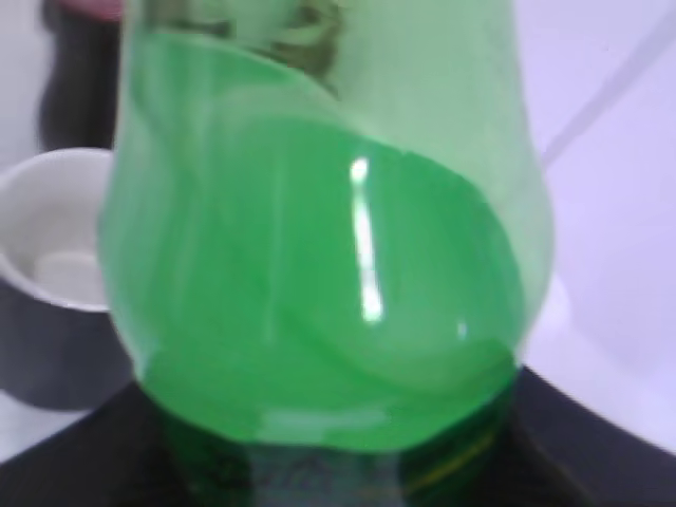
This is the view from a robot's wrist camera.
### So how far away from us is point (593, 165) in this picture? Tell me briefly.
Point (593, 165) sits about 14.9 inches away.

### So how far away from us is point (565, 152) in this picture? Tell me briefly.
Point (565, 152) sits about 15.1 inches away.

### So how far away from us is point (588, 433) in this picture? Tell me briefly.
Point (588, 433) sits about 2.7 inches away.

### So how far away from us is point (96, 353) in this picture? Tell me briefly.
Point (96, 353) sits about 8.1 inches away.

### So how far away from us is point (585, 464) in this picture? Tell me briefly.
Point (585, 464) sits about 2.4 inches away.

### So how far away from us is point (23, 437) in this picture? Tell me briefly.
Point (23, 437) sits about 8.5 inches away.

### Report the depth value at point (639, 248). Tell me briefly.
Depth: 15.3 inches.

